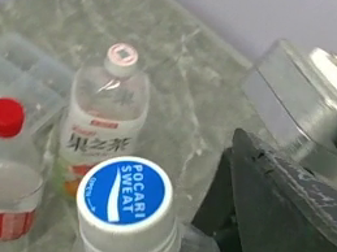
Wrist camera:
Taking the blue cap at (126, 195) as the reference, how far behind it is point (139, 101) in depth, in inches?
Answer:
Roughly 15.9 in
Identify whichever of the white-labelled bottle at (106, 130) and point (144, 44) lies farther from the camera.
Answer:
Point (144, 44)
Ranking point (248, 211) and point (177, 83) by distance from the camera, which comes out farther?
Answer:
Point (177, 83)
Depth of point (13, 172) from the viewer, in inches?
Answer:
Roughly 20.1 in
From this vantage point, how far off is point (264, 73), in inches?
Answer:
Roughly 7.7 in
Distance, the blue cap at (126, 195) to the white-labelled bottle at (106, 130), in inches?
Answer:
Roughly 15.8 in
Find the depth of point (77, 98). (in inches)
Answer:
Roughly 22.3 in
